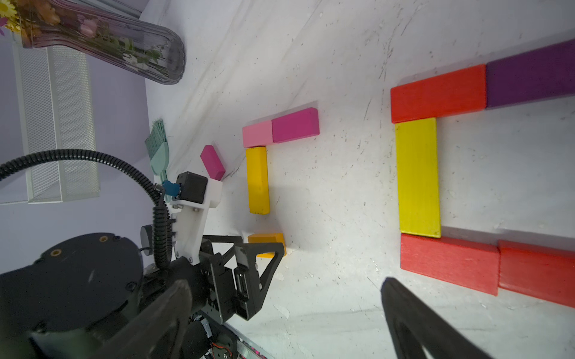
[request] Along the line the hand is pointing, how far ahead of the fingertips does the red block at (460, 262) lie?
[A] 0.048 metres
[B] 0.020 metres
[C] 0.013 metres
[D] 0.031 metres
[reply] A
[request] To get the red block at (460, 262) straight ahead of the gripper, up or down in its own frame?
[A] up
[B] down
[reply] B
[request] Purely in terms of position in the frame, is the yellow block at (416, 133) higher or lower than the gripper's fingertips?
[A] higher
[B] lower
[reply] A
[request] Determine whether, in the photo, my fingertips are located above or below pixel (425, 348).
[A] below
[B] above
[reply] B
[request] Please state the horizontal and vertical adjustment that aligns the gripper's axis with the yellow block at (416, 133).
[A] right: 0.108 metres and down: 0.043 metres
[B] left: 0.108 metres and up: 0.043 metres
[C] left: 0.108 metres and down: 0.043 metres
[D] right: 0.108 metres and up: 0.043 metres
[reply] D
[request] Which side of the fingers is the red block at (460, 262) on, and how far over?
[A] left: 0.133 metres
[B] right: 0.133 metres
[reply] B
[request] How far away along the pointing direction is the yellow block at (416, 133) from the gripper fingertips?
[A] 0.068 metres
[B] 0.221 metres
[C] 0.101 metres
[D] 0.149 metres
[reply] C
